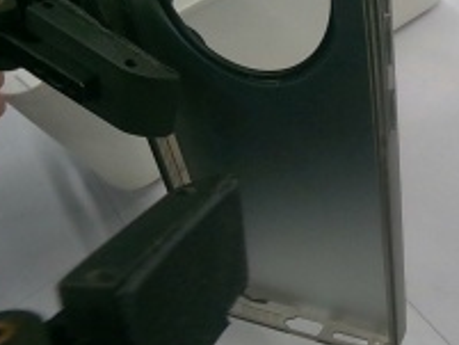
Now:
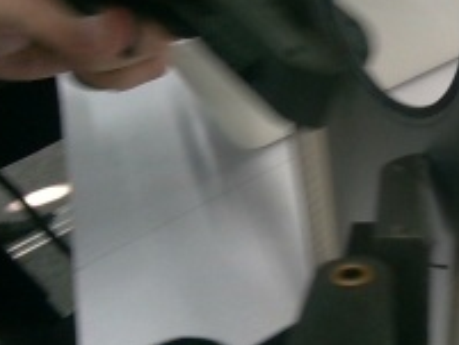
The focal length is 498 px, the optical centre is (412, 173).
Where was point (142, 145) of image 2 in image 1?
[9, 202]
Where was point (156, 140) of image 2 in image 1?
[24, 195]
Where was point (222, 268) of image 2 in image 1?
hidden
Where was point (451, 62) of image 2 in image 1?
hidden
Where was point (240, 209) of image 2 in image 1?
hidden
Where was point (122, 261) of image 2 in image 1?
out of view
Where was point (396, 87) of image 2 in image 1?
hidden
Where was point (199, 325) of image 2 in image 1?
out of view
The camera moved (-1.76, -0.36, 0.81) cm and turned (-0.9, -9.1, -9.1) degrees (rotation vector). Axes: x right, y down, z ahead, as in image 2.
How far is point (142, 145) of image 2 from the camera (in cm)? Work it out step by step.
Match in image 1: (9, 202)
Lens distortion: too large to triangulate
Depth by eye ~ 35.5 cm
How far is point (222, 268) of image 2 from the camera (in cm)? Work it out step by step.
Match in image 1: hidden, so can't triangulate
Depth by eye ~ 27.5 cm
